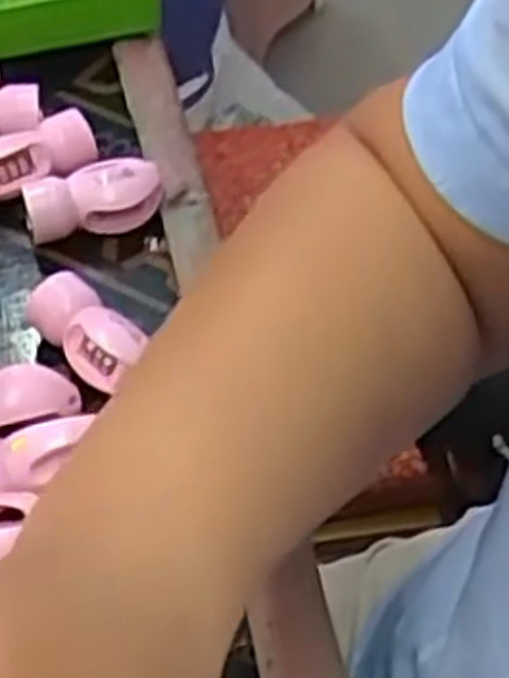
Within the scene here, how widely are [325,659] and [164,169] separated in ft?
0.880

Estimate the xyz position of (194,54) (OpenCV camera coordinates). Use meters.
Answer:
(-0.061, -0.289, 1.172)

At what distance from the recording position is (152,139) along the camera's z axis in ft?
1.935

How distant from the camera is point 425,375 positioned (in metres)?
0.356

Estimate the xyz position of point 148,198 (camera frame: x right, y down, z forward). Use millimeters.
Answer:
(-51, -67, 551)

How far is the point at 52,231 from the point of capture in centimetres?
54.6

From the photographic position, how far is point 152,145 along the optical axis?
23.04 inches

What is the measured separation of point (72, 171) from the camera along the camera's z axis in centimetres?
56.3

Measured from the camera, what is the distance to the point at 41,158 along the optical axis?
564mm

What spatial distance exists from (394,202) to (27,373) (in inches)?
7.20

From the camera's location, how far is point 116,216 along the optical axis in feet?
1.792

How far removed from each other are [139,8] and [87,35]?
3.3 cm

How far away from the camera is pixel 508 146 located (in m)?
0.322

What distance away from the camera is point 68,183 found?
54.1 centimetres

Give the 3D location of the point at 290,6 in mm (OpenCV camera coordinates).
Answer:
(58, -527, 1834)
